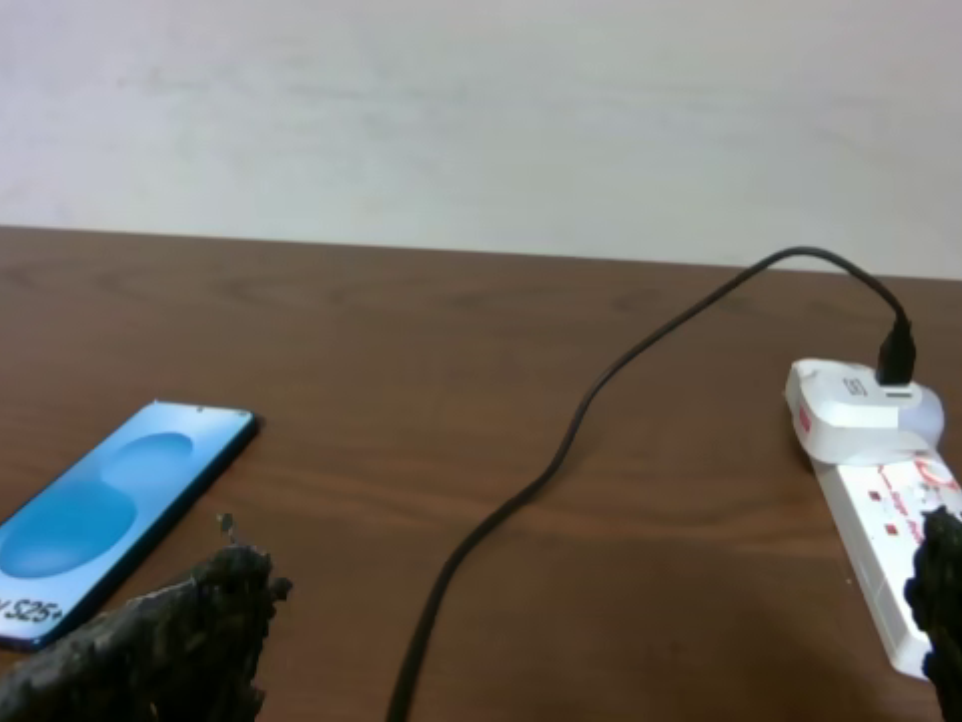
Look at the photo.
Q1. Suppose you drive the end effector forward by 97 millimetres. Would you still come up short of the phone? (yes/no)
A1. yes

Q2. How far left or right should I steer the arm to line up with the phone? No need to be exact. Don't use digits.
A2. two hundred thirty-two millimetres to the left

